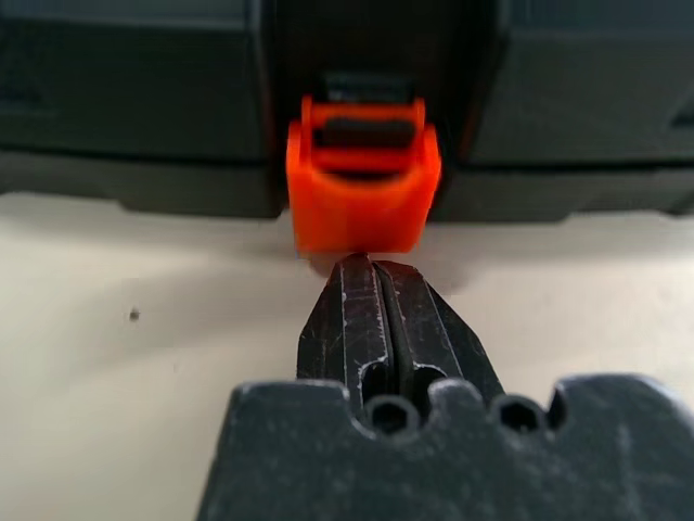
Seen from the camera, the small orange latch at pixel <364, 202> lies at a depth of 7.4 cm.
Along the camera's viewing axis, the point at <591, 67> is 6.2 cm out.
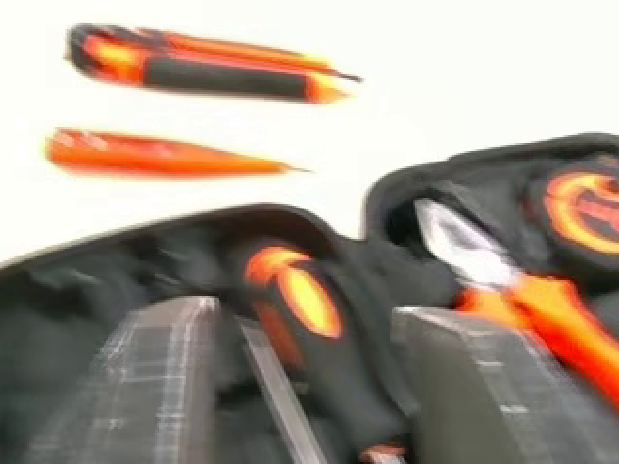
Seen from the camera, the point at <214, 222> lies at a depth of 27.8 cm.
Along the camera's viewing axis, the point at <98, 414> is 7.0 cm out.
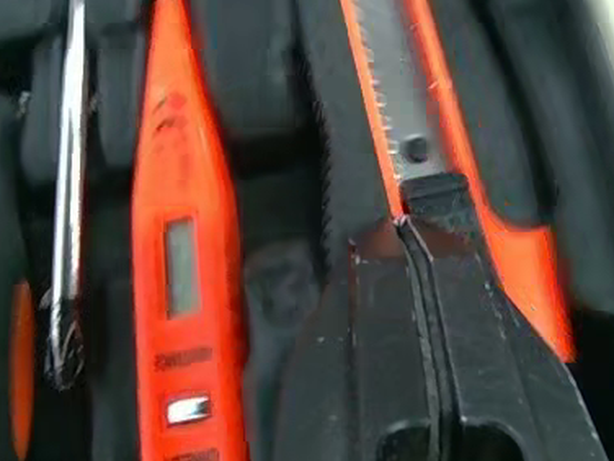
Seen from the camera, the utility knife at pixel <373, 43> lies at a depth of 11.8 cm.
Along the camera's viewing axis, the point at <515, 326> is 6.7 cm out.
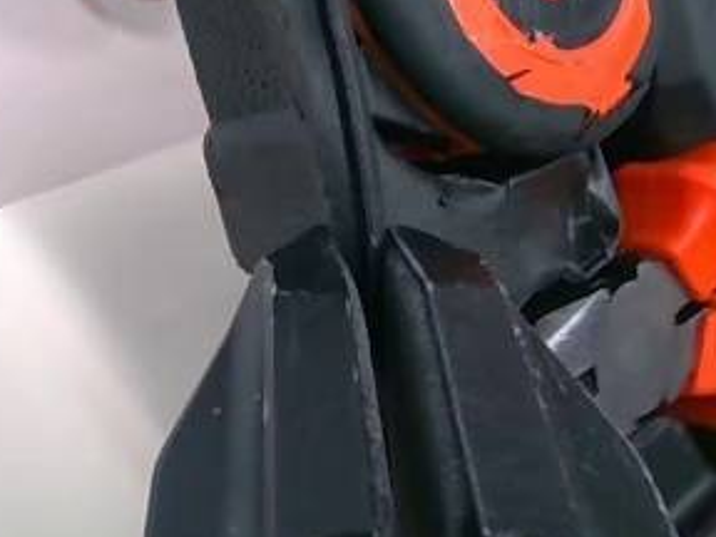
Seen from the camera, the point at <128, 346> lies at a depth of 18.5 cm.
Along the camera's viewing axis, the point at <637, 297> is 13.5 cm out.
